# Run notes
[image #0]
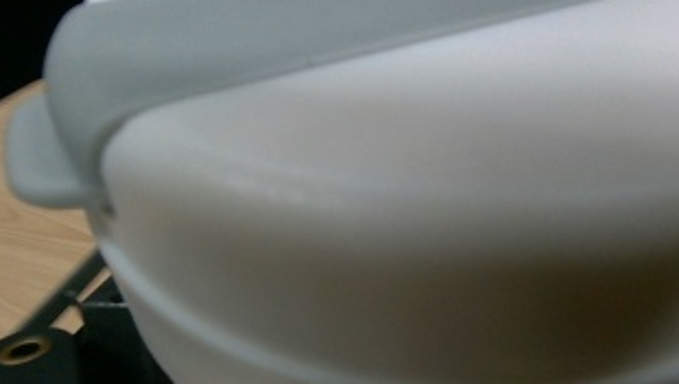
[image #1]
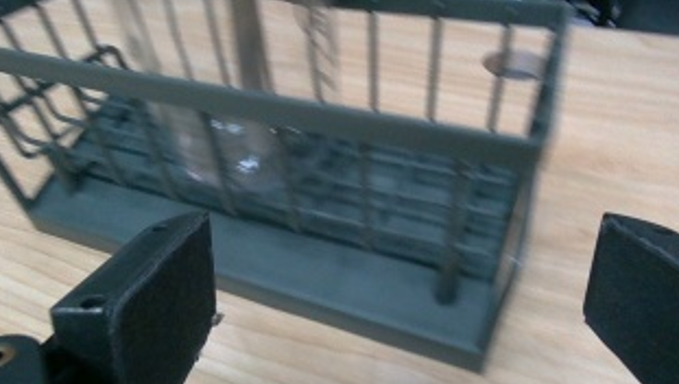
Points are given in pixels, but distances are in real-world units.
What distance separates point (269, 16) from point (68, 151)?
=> 14 centimetres.
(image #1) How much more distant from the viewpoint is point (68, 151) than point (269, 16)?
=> 8 centimetres.
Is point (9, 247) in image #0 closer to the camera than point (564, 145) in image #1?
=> Nope.
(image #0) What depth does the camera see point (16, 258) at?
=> 32 centimetres.
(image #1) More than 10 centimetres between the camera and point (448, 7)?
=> Yep.
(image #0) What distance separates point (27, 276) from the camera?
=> 31 centimetres.
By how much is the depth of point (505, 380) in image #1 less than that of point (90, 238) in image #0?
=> 16 centimetres.
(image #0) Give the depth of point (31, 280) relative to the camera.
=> 30 centimetres.
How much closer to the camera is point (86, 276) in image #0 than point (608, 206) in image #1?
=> 6 centimetres.
